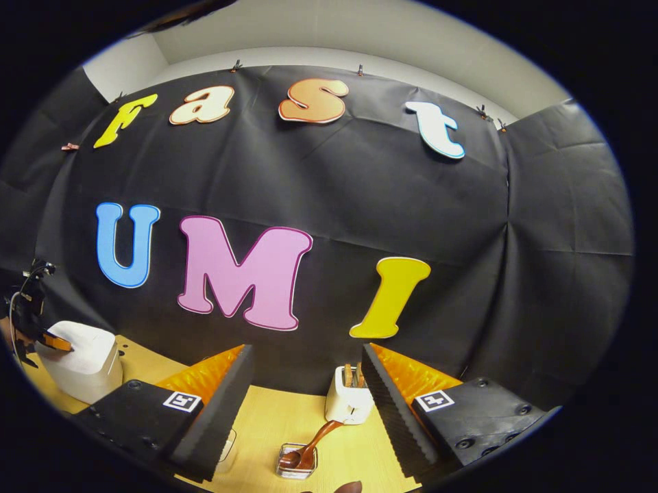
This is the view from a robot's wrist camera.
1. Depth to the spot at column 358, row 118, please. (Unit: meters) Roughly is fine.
It's about 0.54 m away.
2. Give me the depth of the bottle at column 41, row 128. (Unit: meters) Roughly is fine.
I don't see a bottle.
